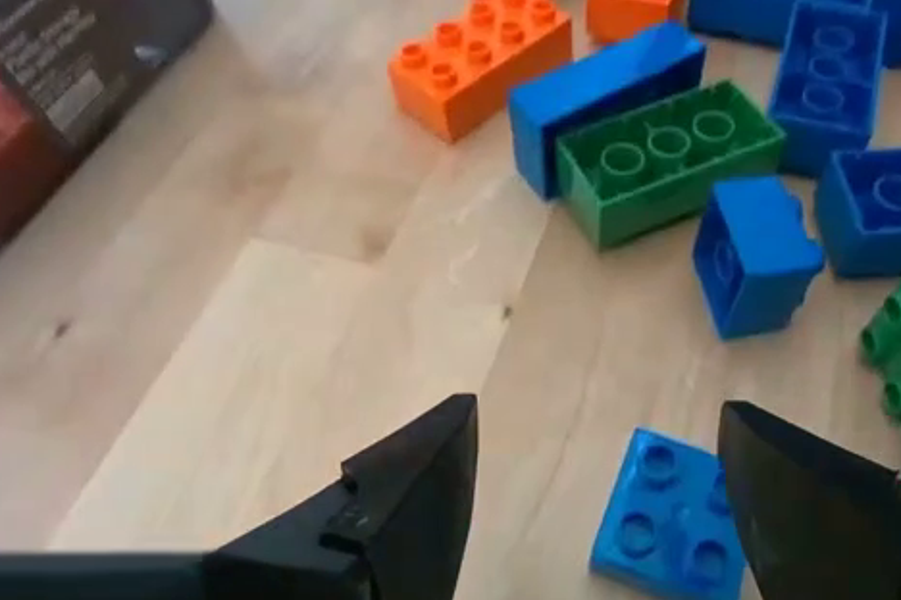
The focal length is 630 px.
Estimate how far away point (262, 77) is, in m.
0.253
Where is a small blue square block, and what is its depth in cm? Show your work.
Location: (663, 524)
Edges: (657, 597), (708, 452)
Apparent size = sqrt((708 - 657)**2 + (597 - 452)**2) = 154 px
Real size ~ 3.6 cm
Depth = focal length * real size / apparent size = 630 * 3.6 / 154 = 14.7 cm
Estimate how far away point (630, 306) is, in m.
0.189
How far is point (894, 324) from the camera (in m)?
0.159
